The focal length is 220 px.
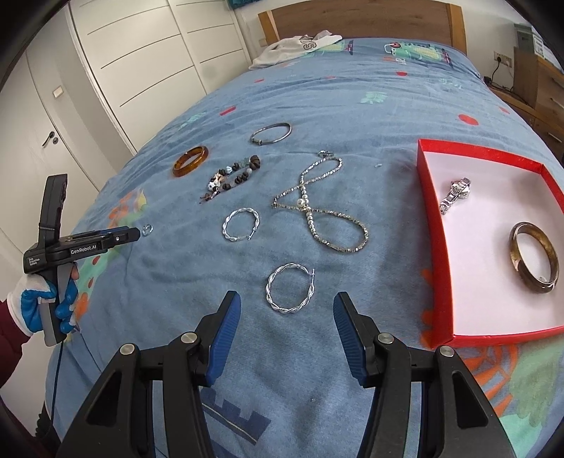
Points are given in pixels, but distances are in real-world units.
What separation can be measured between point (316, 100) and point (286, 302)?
0.41 m

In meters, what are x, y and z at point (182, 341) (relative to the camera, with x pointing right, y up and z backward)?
(-0.039, -0.038, -0.069)

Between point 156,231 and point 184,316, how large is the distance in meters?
0.15

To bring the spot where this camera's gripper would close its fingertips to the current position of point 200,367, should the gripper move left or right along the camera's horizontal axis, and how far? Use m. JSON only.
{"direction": "left", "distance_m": 0.031}

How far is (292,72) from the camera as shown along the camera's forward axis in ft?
2.22

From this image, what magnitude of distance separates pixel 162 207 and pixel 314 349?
0.945 feet

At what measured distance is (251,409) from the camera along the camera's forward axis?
0.12m

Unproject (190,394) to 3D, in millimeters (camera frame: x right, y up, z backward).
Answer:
(-27, -44, -46)

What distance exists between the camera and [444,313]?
0.10 metres

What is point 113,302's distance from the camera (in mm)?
209

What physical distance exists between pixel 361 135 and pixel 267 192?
0.509 ft

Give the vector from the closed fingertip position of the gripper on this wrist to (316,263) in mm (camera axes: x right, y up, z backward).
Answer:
(22, 19, -36)

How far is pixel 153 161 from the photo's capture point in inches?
16.31

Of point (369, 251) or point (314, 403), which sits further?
point (369, 251)

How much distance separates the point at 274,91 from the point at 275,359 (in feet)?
1.94

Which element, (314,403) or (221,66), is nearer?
(314,403)

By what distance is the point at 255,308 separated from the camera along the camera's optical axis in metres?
0.16

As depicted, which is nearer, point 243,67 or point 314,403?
point 314,403

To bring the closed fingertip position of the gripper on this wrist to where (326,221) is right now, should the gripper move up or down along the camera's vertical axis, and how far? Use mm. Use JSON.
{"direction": "up", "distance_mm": 53}

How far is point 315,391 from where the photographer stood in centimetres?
11.5

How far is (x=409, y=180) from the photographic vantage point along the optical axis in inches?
7.48

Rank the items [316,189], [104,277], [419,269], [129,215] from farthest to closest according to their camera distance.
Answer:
[129,215]
[104,277]
[316,189]
[419,269]

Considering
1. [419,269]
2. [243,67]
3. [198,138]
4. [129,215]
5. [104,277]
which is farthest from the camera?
[243,67]

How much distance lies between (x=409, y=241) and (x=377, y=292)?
0.169ft

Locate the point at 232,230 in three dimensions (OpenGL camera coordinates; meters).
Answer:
(-0.055, 0.010, -0.215)

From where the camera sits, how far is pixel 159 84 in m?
0.90

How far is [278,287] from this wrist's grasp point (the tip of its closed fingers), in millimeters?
36
